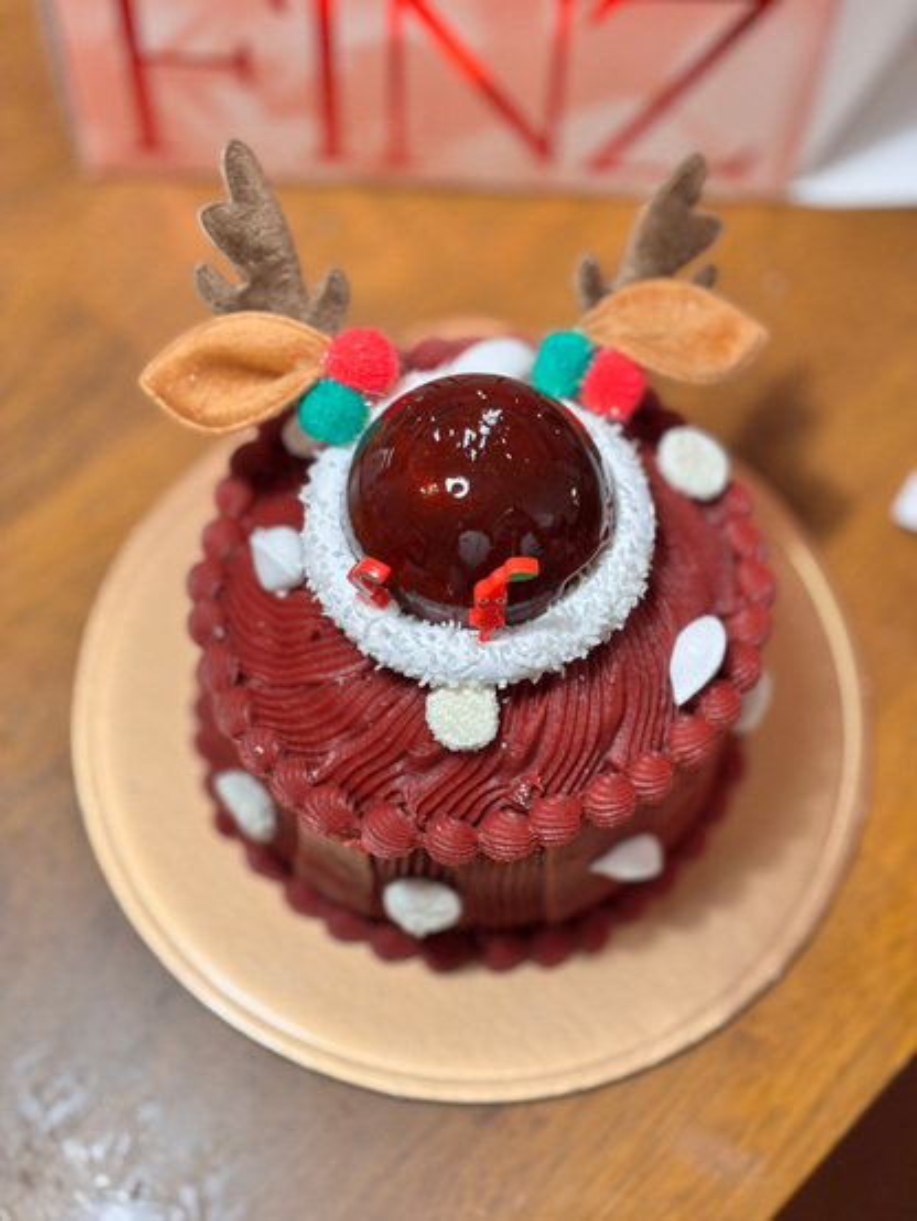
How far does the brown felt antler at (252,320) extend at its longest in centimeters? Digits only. 7.3
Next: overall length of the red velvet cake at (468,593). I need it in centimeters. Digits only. 22.8
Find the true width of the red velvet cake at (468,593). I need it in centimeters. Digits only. 15.3
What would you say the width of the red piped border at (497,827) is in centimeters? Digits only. 14.1
